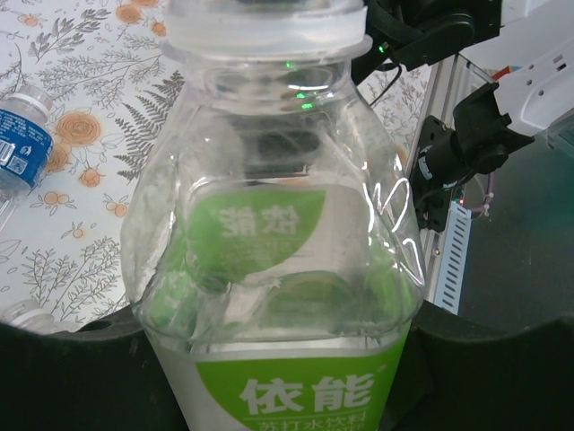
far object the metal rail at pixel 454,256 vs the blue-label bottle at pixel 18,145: The metal rail.
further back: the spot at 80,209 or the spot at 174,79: The spot at 174,79.
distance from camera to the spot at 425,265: 47 cm.
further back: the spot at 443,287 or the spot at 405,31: The spot at 443,287.
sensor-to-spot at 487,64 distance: 68 cm.
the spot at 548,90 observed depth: 36 cm.
